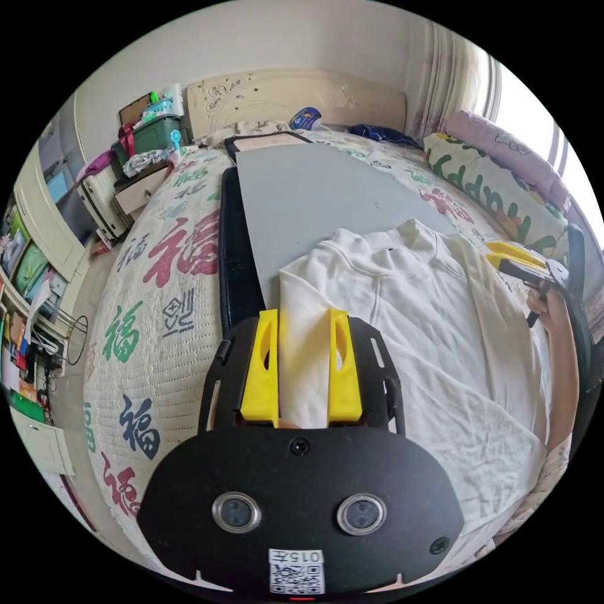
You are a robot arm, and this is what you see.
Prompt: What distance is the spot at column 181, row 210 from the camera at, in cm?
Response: approx. 40.7 cm

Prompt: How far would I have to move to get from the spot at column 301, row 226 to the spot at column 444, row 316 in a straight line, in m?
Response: approx. 0.285 m

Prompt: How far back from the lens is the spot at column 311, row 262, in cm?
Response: approx. 24.1 cm

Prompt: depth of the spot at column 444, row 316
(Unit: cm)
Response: approx. 21.4 cm

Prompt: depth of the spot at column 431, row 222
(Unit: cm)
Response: approx. 34.4 cm

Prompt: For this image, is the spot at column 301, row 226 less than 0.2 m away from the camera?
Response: no

